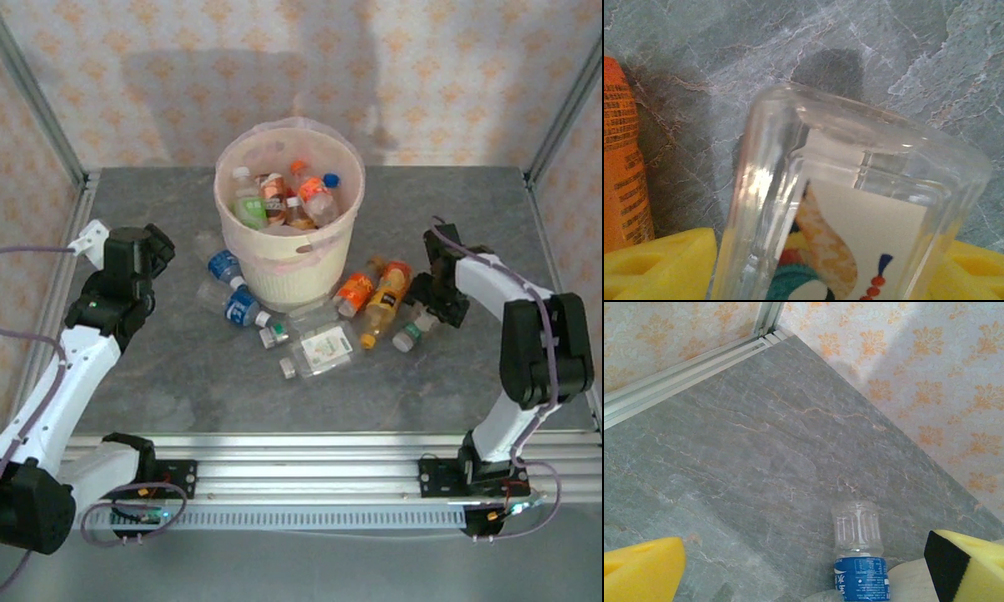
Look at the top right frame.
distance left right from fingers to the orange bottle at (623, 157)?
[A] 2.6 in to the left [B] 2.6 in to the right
A
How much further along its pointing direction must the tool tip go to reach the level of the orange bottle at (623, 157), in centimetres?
0.7 cm
